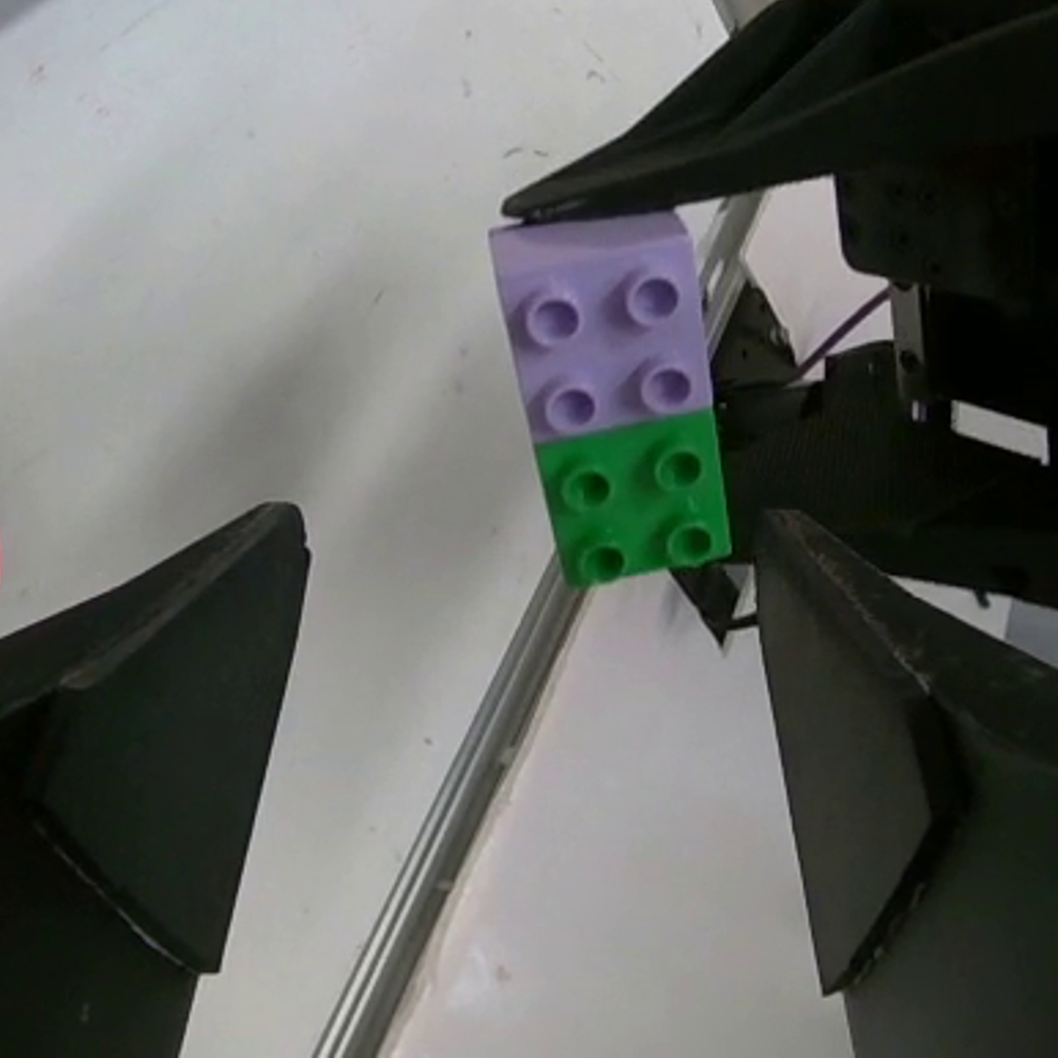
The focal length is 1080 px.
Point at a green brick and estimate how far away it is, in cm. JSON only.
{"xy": [634, 494], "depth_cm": 18.9}
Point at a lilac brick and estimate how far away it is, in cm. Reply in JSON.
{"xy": [598, 297], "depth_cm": 17.1}
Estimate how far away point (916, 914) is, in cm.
8.1
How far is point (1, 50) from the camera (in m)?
0.32
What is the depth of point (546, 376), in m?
0.18
